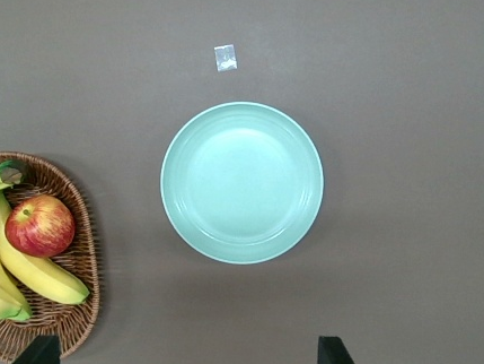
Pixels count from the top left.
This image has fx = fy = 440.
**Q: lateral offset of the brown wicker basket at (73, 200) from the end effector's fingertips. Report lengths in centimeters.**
left 17 cm

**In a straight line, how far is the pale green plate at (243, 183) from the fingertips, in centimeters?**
39 cm

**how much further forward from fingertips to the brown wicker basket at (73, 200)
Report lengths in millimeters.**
379 mm

